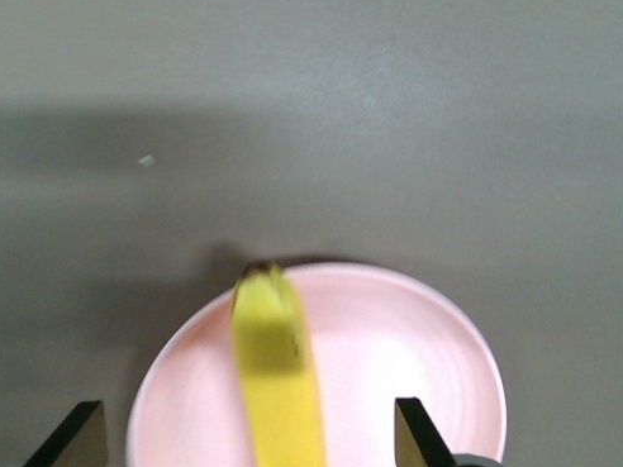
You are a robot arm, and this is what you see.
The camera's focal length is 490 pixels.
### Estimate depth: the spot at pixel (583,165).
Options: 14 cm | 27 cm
27 cm

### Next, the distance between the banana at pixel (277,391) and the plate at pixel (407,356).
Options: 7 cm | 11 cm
7 cm

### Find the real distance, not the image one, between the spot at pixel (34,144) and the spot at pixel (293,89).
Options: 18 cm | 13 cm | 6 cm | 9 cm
13 cm

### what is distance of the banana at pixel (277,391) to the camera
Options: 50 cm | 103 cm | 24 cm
24 cm

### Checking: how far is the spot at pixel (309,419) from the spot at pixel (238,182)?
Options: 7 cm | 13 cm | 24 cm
13 cm

